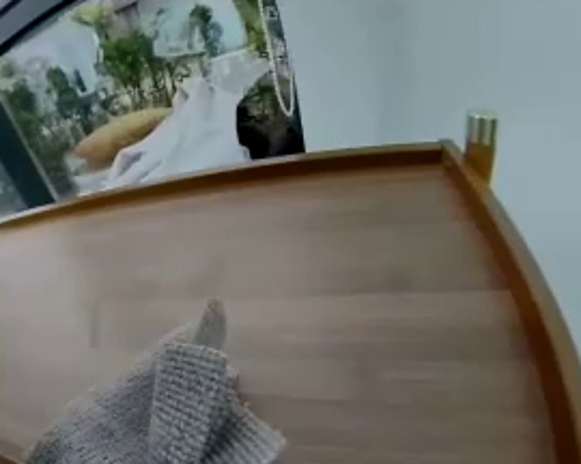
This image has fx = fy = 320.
> Is it the case that the spot at 267,400 is closer to the camera than the spot at 403,280?
Yes
> Locate any cloth and estimate the distance from the camera (m).
168,407, 0.076 m
> distance the spot at 194,308 and the spot at 37,327
Tell me briefly.
Best guess: 0.130 m.
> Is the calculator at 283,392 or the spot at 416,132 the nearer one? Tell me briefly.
I don't see a calculator.
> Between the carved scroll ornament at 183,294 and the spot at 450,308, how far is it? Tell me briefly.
This photo doesn't show any carved scroll ornament.
